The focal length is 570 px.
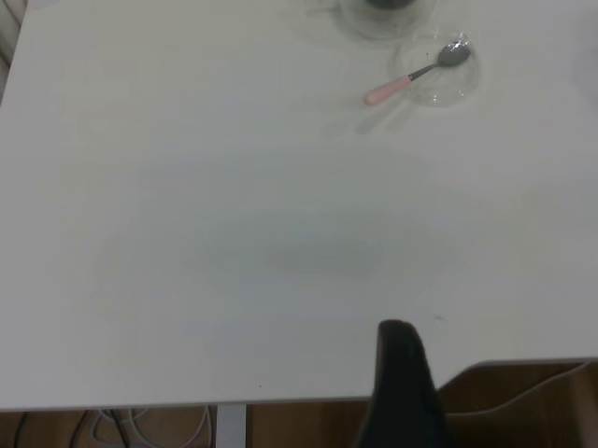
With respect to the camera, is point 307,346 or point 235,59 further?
point 235,59

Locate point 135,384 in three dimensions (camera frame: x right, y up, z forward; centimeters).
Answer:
(-13.4, -12.1, 45.6)

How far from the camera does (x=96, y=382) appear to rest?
45.7 cm

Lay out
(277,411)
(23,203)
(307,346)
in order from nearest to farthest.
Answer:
(307,346) → (23,203) → (277,411)

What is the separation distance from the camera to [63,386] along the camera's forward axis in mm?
456

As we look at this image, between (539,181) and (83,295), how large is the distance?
0.413 m

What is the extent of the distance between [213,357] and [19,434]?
37.94 inches

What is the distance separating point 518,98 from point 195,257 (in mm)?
345

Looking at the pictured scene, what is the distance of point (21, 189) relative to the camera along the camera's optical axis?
20.99 inches

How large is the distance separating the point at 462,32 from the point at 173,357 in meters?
0.432

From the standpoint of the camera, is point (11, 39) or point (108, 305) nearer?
point (108, 305)

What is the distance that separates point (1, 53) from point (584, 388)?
118.5 cm

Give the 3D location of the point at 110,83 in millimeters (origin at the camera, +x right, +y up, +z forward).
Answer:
(-197, 149, 583)

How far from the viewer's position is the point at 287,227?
0.509m

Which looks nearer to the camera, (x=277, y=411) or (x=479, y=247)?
(x=479, y=247)

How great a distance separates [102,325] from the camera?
476 millimetres

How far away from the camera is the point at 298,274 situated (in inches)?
19.27

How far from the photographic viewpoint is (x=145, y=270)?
1.624 feet

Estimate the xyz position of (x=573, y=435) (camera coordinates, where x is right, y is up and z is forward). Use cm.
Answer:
(53.4, -40.9, 115.3)

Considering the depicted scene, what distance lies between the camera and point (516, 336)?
0.464 meters

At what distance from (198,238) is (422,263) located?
0.197 meters

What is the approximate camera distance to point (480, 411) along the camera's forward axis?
1.184 metres

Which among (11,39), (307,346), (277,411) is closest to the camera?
(307,346)
